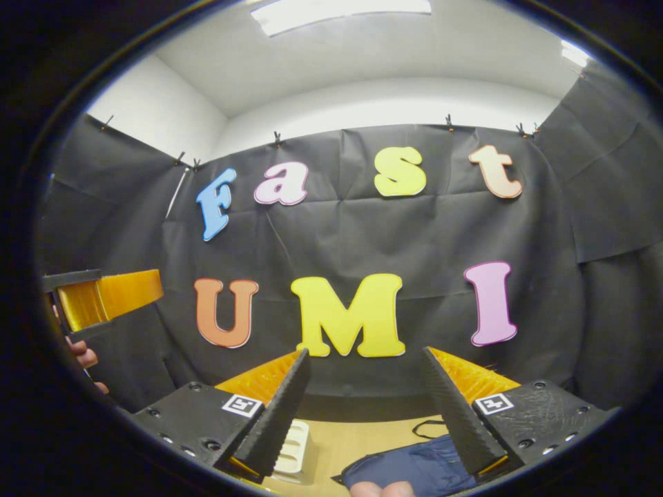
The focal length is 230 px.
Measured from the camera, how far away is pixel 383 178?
2.463 ft

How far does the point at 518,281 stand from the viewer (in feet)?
1.711

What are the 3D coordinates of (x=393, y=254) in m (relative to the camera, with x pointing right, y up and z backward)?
(0.194, -0.021, -0.680)

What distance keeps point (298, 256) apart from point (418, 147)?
0.677 metres

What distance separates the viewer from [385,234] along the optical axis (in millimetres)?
697

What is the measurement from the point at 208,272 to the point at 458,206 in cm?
98.8

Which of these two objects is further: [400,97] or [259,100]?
[259,100]

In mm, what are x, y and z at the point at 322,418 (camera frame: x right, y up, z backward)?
(-66, -666, -555)

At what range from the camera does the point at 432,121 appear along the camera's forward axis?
893mm

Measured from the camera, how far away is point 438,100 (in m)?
1.314

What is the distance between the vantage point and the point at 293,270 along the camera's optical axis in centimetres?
73.9

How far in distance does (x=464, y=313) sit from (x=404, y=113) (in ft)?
5.338

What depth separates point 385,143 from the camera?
80.5 centimetres

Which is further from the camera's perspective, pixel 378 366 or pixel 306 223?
pixel 306 223

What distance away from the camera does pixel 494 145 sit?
2.168ft

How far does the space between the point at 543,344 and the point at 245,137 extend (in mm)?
2536

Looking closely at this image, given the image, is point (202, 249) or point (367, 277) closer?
point (367, 277)

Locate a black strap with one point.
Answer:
(430, 428)

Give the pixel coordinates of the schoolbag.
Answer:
(416, 464)
